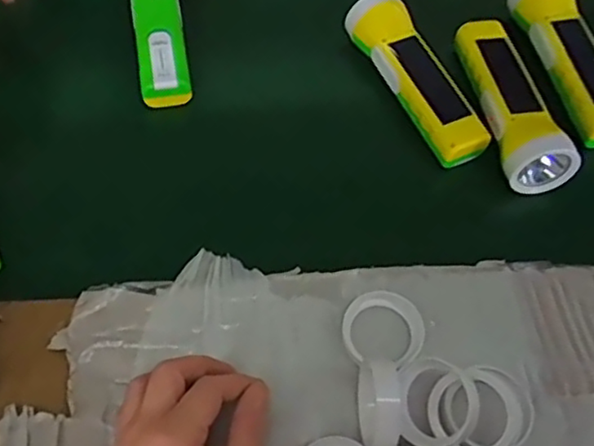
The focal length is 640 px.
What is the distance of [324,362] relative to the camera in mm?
428

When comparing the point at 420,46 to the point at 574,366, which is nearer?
the point at 574,366

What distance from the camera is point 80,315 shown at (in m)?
0.431

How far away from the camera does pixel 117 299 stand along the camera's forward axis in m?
0.441

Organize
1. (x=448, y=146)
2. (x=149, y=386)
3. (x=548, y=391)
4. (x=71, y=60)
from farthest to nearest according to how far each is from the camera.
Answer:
(x=71, y=60) → (x=448, y=146) → (x=548, y=391) → (x=149, y=386)

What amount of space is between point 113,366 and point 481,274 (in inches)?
10.38

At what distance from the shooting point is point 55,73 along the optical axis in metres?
0.667

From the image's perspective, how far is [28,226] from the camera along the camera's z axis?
53.1 centimetres

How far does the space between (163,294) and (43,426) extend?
113 millimetres

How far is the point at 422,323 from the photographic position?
43.4cm

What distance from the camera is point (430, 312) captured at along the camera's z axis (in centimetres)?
44.3

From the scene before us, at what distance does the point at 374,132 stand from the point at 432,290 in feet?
0.543

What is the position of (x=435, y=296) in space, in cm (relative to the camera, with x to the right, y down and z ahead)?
(9.6, 5.1, 45.0)

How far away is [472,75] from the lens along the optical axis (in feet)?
1.742

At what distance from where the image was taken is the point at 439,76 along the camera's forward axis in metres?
0.522

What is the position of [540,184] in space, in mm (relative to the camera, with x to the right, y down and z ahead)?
(185, -30, 492)

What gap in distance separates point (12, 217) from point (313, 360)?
0.940 feet

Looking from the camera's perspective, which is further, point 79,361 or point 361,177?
point 361,177

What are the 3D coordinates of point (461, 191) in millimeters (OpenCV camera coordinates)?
(136, -26, 533)

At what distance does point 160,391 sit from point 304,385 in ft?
0.324

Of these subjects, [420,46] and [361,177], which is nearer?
[420,46]

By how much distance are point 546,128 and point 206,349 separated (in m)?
0.291

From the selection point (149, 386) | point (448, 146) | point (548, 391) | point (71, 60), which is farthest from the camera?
point (71, 60)
